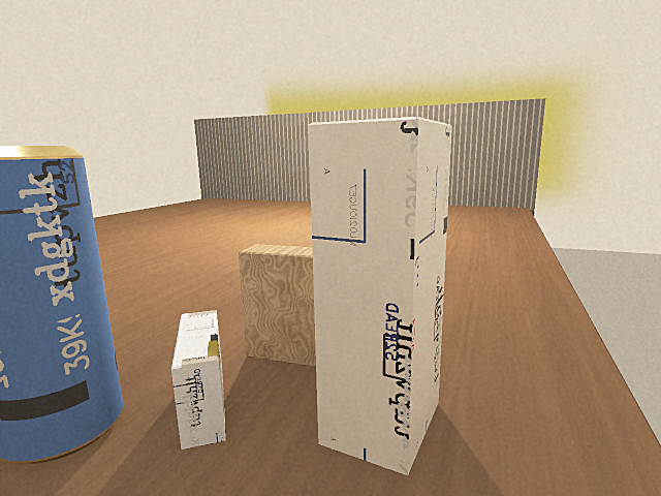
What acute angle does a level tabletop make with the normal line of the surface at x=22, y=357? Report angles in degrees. 0
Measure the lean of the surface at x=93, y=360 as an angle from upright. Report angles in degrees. 0
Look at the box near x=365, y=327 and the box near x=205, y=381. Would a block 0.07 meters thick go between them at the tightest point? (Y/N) N
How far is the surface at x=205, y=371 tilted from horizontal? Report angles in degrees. 90
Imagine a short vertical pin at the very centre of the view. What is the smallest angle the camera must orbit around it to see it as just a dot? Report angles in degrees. 76
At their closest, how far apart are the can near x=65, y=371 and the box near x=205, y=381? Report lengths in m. 0.03
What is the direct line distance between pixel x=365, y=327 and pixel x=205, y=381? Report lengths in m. 0.08
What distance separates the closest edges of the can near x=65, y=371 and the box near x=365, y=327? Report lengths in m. 0.10
